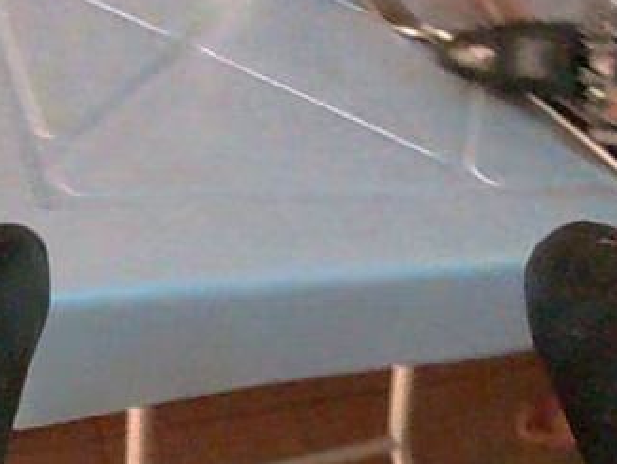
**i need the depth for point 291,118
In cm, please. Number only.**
26.3

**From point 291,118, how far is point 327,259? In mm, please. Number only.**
72

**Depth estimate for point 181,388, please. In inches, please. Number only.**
7.5

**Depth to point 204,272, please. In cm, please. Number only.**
18.9

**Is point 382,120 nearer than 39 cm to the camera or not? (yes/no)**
yes

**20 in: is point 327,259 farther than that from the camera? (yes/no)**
no

